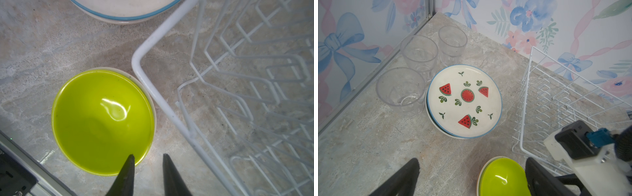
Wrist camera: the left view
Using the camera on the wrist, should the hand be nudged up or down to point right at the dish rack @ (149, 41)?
Up.
